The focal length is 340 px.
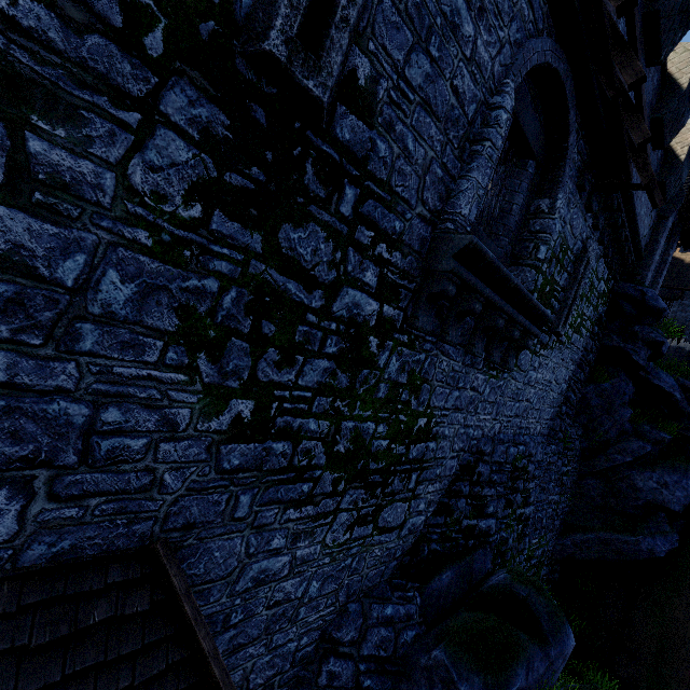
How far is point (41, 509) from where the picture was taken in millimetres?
2572

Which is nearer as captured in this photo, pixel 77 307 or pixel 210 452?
pixel 77 307

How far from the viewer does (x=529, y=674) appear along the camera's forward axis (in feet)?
19.1

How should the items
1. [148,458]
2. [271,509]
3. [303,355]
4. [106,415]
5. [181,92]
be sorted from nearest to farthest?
[181,92] < [106,415] < [148,458] < [303,355] < [271,509]

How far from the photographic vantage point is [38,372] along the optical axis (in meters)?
2.35

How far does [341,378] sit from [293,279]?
1459 millimetres

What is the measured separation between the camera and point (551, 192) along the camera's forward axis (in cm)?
716

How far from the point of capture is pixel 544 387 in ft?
33.7

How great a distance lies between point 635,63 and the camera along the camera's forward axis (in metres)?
4.65

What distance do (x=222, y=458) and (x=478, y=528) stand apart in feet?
23.4

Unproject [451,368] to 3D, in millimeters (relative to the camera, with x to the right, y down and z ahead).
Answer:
(1895, 414, 6156)

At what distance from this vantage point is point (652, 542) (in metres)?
12.8

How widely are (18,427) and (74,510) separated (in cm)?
83

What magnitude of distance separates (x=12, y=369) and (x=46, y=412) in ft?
1.22

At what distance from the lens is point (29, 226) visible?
2.13 meters

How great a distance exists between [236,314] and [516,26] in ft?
18.4

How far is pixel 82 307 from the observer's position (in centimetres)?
242

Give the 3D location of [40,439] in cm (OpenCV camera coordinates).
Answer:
(-217, 67, 246)

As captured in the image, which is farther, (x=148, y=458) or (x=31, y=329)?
(x=148, y=458)

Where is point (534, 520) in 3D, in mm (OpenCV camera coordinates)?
(6204, 5745, 11312)

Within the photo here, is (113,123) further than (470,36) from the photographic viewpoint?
No

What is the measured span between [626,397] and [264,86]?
1683 centimetres

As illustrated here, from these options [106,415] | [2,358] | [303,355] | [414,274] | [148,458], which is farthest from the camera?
[414,274]
